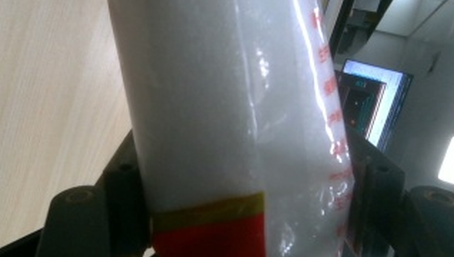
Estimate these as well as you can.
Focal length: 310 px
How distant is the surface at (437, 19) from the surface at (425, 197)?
496.7 centimeters.
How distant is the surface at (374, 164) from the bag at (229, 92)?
4.3 centimeters.
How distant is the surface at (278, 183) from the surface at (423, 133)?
436.4 centimeters.
